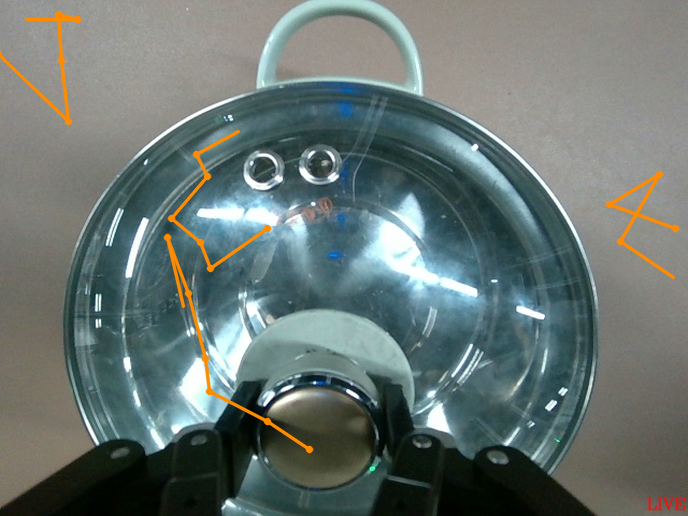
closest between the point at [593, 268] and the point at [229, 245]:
The point at [229, 245].
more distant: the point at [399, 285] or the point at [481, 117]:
The point at [481, 117].
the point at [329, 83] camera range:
16.1 centimetres.
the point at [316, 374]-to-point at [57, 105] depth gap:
15.9 centimetres.
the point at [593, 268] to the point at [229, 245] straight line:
26.6 centimetres.
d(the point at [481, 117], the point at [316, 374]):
23.0 centimetres.
